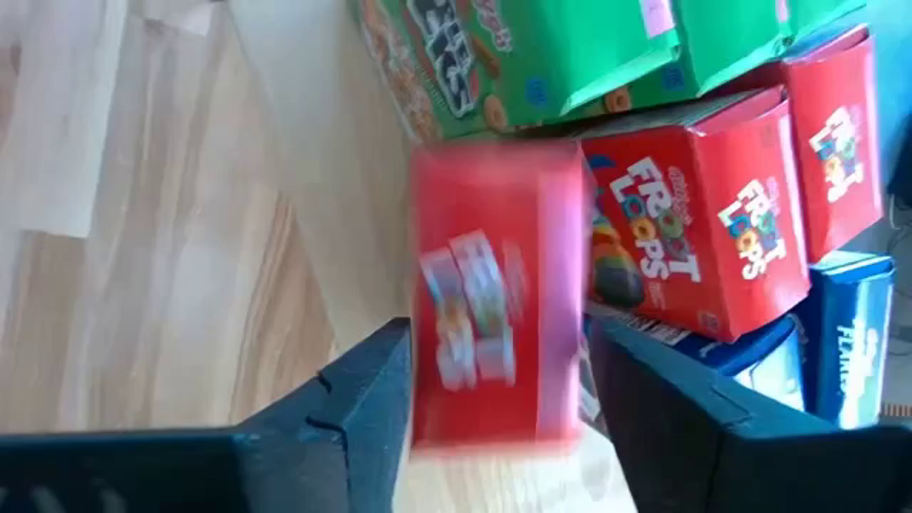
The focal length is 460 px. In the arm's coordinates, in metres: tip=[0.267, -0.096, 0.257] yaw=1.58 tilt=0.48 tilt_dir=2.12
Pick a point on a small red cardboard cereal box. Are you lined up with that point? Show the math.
Small red cardboard cereal box: pixel (496, 292)
Where the gripper would land: (508, 334)
Error right in the picture: about -0.007 m
Error up in the picture: about 0.012 m
Picture right, in the arm's axes = (cos(yaw), sin(yaw)) = (cos(1.58), sin(1.58)) = (-0.009, 1.000)
Picture up, in the arm's axes = (-sin(yaw), cos(yaw)) = (-1.000, -0.009)
Move = error right * picture right + error up * picture up = -0.007 * (-0.009, 1.000) + 0.012 * (-1.000, -0.009) = (-0.012, -0.007) m
Goal = tip + move = (0.267, -0.096) + (-0.012, -0.007) = (0.255, -0.103) m
Length of the move = sqrt((-0.012)^2 + (-0.007)^2) = 0.014 m
Lined up (within 0.02 m)? 0.014 < 0.02, so yes
